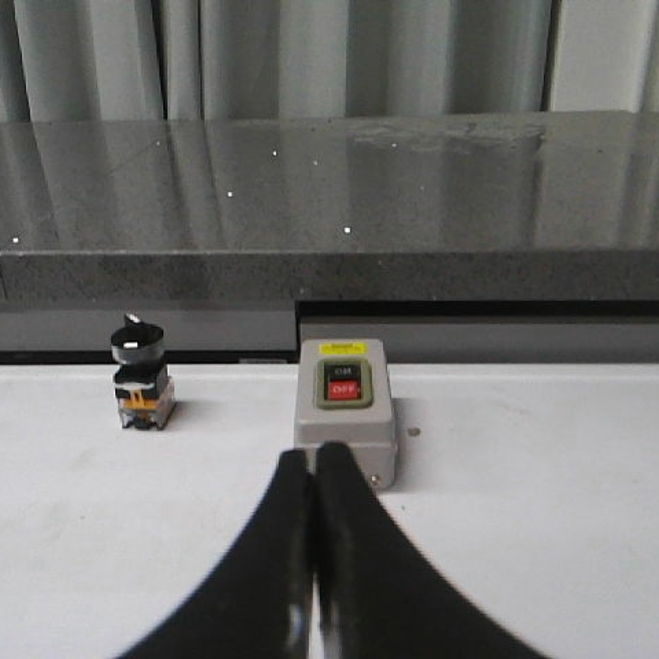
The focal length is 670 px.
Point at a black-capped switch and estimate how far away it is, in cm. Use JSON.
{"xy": [137, 391], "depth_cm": 44.8}
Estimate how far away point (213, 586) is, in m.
0.07
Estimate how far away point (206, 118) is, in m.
1.09
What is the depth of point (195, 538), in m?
0.37
